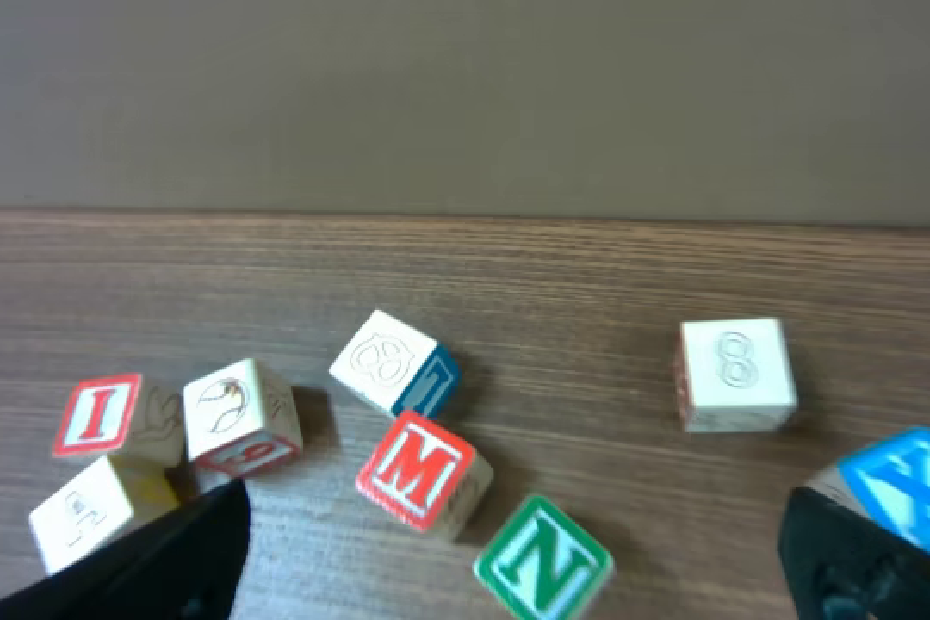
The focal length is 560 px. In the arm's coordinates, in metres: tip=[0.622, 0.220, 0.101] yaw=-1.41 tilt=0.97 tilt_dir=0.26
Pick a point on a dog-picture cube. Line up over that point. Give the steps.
Dog-picture cube: at (736, 386)
Spot straight below the gripper: (549, 562)
Error right in the image ≈ 0.059 m
Error up in the image ≈ 0.049 m
Image right, in the arm's axes = (cos(yaw), sin(yaw)) = (cos(-1.41), sin(-1.41)) = (0.160, -0.987)
Image up, in the arm's axes = (-sin(yaw), cos(yaw)) = (0.987, 0.160)
Move = error right × image right + error up × image up = 0.059 × (0.160, -0.987) + 0.049 × (0.987, 0.160) = (0.058, -0.050) m
Goal = tip + move = (0.622, 0.220) + (0.058, -0.050) = (0.680, 0.170) m
Length of the move = √(0.058² + (-0.050)²) = 0.077 m
Lined up before the move (within 0.02 m)? 0.077 ≥ 0.02, so no
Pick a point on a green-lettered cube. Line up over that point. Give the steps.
Green-lettered cube: at (545, 565)
Spot straight below the gripper: (549, 562)
Error right in the image ≈ -0.001 m
Error up in the image ≈ -0.001 m
Image right, in the arm's axes = (cos(yaw), sin(yaw)) = (cos(-1.41), sin(-1.41)) = (0.160, -0.987)
Image up, in the arm's axes = (-sin(yaw), cos(yaw)) = (0.987, 0.160)
Move = error right × image right + error up × image up = -0.001 × (0.160, -0.987) + (-0.001) × (0.987, 0.160) = (-0.001, 0.001) m
Goal = tip + move = (0.622, 0.220) + (-0.001, 0.001) = (0.621, 0.221) m
Length of the move = √((-0.001)² + 0.001²) = 0.001 m
Lined up before the move (within 0.02 m)? 0.001 < 0.02, so yes
